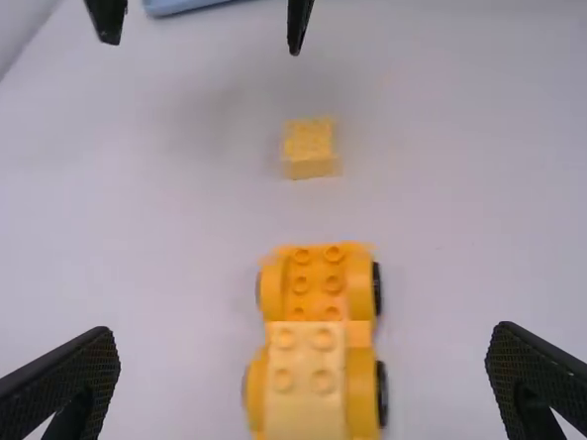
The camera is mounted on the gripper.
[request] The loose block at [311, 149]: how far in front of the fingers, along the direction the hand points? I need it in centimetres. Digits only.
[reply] 16.8
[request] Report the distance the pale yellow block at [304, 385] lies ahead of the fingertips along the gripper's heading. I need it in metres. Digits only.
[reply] 0.034
